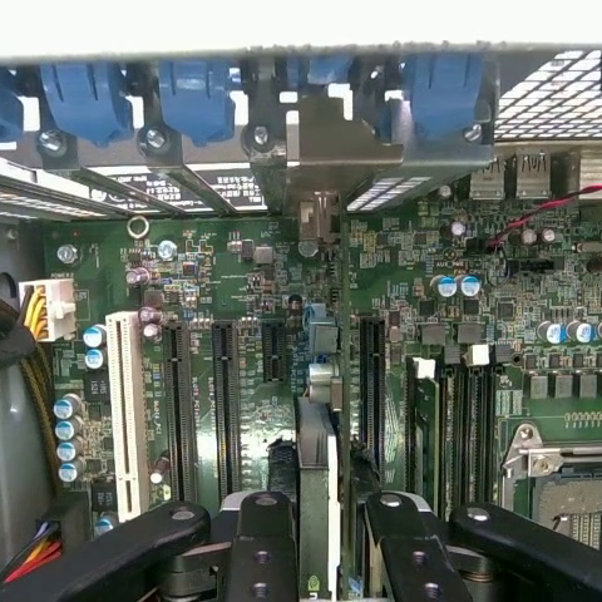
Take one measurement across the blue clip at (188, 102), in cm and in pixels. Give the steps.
Actual size ≈ 1.2 cm
Opposite edges: (161, 104), (231, 99)
Size in pixels = √((231 - 161)² + (104 - 99)²) = 70 px
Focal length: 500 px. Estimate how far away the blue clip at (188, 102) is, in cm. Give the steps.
Depth = focal length · actual size / size in pixels = 500 · 1.2 / 70 = 8.6 cm
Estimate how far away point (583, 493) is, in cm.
21.4
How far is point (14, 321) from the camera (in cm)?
17.2
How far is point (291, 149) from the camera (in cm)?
9.6
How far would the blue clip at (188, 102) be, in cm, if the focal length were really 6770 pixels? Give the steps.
Depth = focal length · actual size / size in pixels = 6770 · 1.2 / 70 = 116.1 cm
